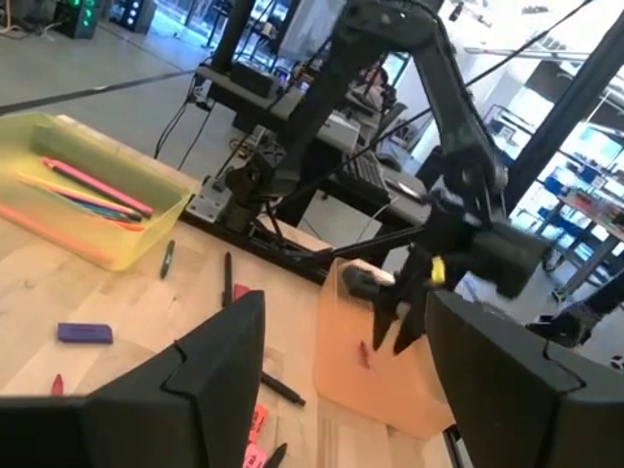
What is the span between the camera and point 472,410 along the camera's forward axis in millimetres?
83

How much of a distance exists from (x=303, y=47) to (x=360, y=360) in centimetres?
86.1

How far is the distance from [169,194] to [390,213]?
2.119 ft

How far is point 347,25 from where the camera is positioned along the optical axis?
529 mm

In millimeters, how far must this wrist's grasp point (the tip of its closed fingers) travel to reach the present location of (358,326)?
568

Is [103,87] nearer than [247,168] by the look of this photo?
No

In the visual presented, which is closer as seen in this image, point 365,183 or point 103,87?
point 365,183

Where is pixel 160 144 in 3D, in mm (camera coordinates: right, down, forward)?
(-1106, -651, 3064)

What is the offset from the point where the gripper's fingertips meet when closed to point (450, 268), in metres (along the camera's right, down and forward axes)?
(0.148, 0.019, 0.371)

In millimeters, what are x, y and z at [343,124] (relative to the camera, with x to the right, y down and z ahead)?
(101, -351, 1350)

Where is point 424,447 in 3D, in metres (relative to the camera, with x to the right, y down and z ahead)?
(0.136, 0.259, 0.505)

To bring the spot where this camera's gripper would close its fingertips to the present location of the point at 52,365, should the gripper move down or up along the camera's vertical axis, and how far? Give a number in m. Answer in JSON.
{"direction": "down", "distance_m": 0.096}

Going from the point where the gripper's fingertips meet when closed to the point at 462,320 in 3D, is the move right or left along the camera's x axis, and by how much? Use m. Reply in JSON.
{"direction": "right", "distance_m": 0.021}

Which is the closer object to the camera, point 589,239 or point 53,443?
point 53,443

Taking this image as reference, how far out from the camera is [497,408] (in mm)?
75

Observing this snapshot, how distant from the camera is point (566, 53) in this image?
170.57 inches

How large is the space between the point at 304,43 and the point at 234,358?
1169 millimetres

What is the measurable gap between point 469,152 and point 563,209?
508.0 cm

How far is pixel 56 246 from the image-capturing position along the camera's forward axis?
0.492 meters

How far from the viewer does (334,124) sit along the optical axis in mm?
1275

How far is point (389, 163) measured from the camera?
159.1 centimetres

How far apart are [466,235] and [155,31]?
19.841ft

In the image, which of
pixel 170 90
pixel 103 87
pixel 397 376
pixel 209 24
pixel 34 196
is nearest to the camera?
pixel 34 196

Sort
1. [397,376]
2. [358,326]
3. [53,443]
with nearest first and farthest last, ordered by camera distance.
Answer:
[53,443] → [397,376] → [358,326]

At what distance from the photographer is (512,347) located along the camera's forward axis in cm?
7.3

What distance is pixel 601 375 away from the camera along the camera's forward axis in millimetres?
63

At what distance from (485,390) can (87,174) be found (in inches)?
27.24
